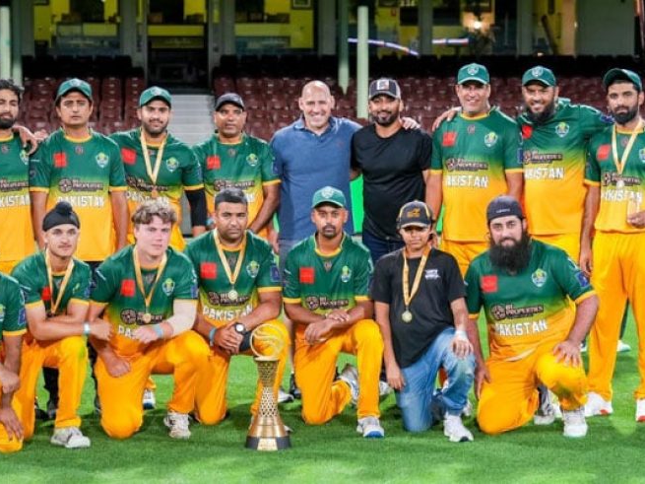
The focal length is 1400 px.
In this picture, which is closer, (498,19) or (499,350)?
(499,350)

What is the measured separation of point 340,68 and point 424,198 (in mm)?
18441

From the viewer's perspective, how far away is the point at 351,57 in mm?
31812

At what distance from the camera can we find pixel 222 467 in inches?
289

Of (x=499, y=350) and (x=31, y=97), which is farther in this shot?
(x=31, y=97)

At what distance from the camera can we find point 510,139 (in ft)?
30.2

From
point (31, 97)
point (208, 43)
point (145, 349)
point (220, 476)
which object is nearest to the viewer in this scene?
point (220, 476)

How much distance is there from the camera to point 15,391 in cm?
783

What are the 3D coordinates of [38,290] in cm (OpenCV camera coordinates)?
(-165, 28, 808)

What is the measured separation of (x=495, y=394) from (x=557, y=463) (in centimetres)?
98

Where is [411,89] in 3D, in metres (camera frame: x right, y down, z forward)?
(1.76, -3.03, 27.79)

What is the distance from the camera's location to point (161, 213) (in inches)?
319

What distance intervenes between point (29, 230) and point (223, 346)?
1.52 meters

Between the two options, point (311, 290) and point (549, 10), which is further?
point (549, 10)

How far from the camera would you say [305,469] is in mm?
7293

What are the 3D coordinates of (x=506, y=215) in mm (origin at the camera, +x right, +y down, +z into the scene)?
(1067, -154, 8134)

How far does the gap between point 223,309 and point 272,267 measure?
41 centimetres

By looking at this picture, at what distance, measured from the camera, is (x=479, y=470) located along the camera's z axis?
23.8 feet

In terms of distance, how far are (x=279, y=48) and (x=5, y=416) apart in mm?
24803

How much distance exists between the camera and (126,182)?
940 cm

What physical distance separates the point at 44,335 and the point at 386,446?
2053mm

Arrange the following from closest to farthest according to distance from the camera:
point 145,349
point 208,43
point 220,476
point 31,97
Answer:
point 220,476
point 145,349
point 31,97
point 208,43

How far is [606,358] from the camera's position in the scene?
876 centimetres
